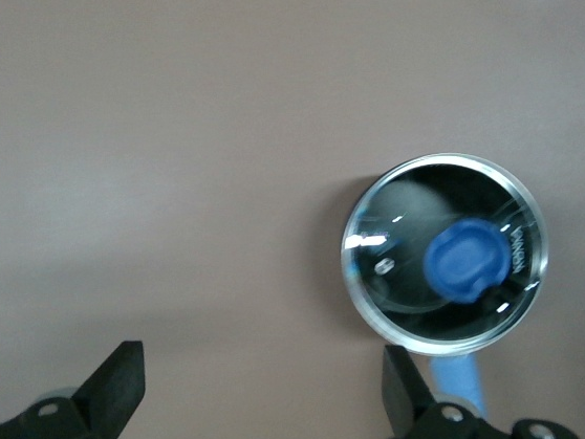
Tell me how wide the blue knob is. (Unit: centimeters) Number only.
7.3
